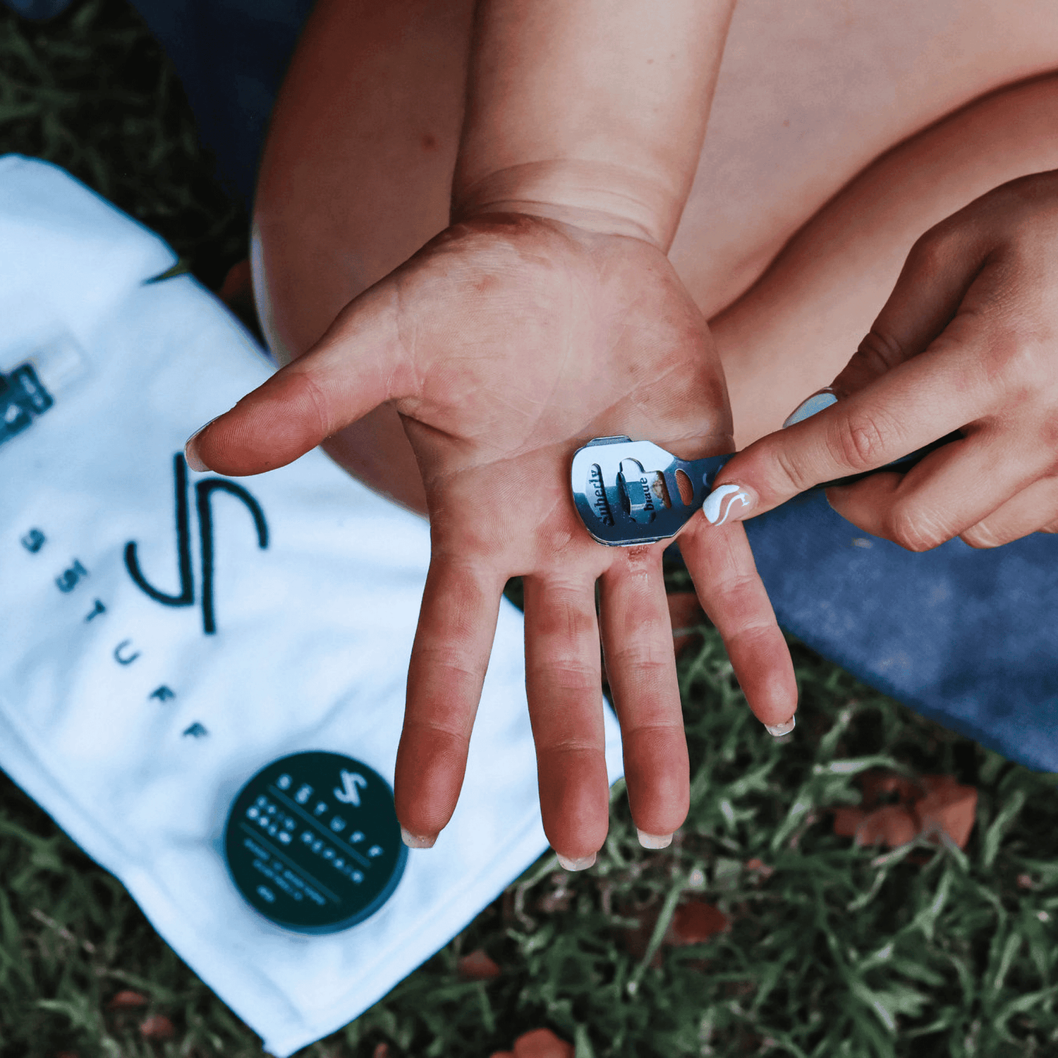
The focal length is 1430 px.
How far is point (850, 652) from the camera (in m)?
0.542
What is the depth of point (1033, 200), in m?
0.408
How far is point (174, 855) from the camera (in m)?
0.512
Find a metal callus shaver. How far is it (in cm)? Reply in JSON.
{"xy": [669, 482], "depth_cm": 41.3}
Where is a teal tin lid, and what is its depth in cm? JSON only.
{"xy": [315, 842], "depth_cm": 51.2}
